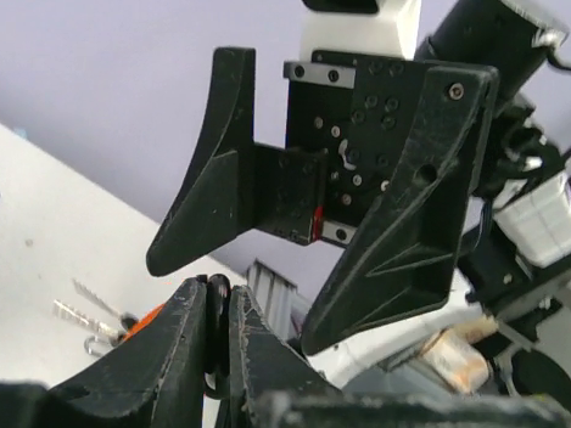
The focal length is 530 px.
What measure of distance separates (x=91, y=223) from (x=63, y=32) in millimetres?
280

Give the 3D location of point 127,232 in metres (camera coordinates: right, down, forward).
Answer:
(-0.242, 0.029, 0.783)

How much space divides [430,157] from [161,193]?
714 mm

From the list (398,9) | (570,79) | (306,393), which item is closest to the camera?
(306,393)

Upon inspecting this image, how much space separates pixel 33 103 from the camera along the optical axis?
80.0 cm

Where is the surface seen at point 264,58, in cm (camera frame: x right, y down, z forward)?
(-3.1, -21.8, 74.9)

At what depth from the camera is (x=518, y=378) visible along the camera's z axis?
176.1cm

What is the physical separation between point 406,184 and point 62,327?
0.52 meters

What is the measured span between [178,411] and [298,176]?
20.6cm

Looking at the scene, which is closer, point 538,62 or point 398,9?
point 398,9

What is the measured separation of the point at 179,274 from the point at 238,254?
0.15 meters

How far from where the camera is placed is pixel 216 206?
26.5 centimetres

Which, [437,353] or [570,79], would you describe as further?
[437,353]

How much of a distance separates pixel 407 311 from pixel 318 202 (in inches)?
2.97

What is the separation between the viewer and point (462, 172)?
8.72 inches

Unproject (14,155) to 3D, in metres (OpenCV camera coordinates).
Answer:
(-0.399, -0.087, 0.742)

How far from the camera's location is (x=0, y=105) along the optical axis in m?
0.80

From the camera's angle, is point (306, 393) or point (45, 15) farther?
point (45, 15)

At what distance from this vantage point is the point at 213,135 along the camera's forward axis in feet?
0.86

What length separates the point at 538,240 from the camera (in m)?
0.49

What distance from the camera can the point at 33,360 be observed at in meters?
0.55

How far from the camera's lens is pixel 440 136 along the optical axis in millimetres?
210

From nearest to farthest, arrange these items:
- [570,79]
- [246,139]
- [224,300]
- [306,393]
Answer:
[306,393] → [224,300] → [246,139] → [570,79]
